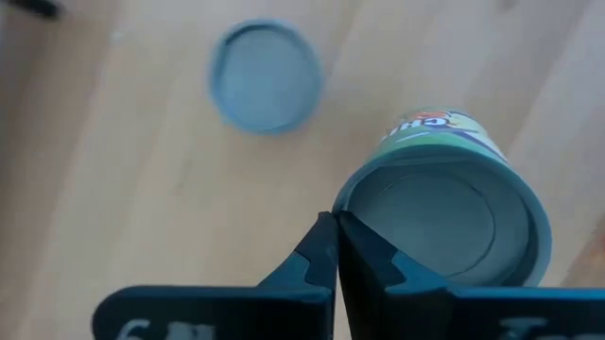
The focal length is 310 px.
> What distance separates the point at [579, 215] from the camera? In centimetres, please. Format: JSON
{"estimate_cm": 24}
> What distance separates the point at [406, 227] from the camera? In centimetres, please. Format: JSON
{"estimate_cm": 12}
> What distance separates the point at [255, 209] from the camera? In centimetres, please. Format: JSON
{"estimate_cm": 22}
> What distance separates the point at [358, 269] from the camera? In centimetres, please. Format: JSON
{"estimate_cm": 7}
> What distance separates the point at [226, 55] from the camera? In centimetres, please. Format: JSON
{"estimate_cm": 18}
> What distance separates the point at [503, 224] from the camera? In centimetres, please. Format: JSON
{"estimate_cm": 11}
